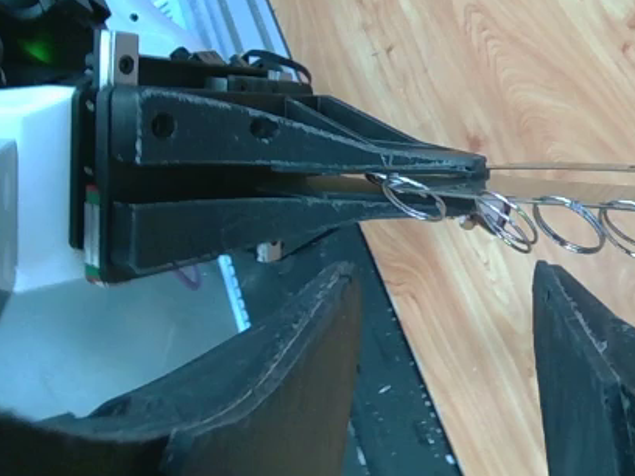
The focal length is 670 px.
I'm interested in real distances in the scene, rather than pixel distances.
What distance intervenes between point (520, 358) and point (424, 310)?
0.276 feet

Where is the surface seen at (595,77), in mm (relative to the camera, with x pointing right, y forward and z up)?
(217, 488, 126)

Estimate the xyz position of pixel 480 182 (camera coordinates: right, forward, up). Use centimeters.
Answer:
(5.9, 23.5, 2.0)

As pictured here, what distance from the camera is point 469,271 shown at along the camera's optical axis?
19.69 inches

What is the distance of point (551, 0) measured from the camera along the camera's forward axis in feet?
1.720

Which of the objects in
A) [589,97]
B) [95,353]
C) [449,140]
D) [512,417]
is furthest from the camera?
[95,353]

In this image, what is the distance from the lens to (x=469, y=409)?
18.63 inches

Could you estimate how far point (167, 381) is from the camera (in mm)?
91

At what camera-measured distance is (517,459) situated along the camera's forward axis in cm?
44.7

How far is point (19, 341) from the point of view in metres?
0.712

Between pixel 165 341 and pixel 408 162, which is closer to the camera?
pixel 408 162

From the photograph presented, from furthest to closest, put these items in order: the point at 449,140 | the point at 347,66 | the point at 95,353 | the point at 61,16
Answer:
the point at 95,353
the point at 347,66
the point at 449,140
the point at 61,16

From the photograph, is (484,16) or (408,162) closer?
(408,162)

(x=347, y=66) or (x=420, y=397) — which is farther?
(x=347, y=66)

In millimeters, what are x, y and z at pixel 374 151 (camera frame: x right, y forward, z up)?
(20, 227, 30)

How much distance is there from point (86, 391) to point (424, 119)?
0.386 m

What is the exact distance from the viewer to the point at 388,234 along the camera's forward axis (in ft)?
1.780

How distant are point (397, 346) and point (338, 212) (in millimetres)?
300

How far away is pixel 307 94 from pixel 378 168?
66 millimetres

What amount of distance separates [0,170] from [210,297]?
1.446 ft

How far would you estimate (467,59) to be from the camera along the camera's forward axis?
0.550 m

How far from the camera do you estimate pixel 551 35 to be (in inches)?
20.33

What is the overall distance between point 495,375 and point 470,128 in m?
0.198
